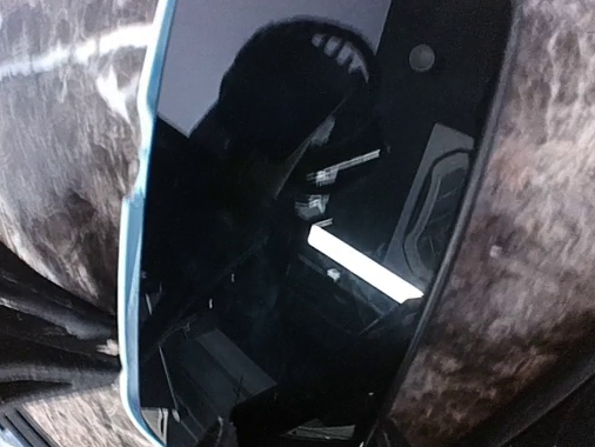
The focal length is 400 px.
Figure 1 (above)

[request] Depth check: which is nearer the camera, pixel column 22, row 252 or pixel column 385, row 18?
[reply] pixel column 385, row 18
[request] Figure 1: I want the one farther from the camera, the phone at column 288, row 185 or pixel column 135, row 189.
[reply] pixel column 135, row 189
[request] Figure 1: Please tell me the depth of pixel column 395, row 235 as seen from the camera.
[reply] 7.9 centimeters
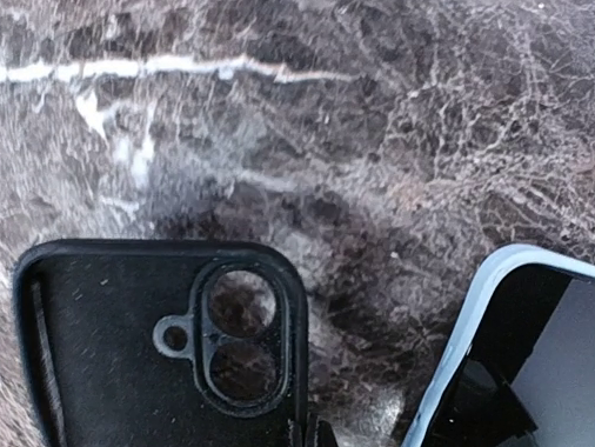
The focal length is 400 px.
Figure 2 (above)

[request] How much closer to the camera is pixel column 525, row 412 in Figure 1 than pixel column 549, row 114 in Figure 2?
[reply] 3.0 centimeters
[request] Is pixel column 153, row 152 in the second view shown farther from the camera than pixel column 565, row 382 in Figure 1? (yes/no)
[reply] yes
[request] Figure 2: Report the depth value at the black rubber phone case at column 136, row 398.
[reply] 11.8 centimeters
